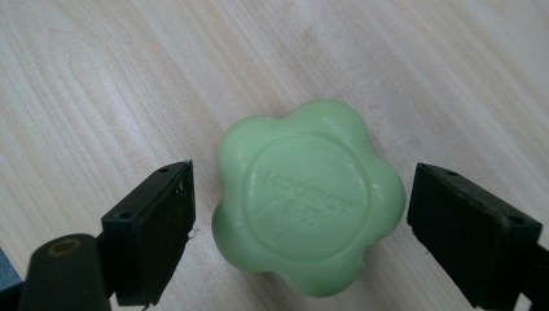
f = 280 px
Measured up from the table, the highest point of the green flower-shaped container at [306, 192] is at 1.4 inches.
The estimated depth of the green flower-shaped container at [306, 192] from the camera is 3.3 inches.
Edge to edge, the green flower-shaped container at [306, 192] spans 2.2 inches.
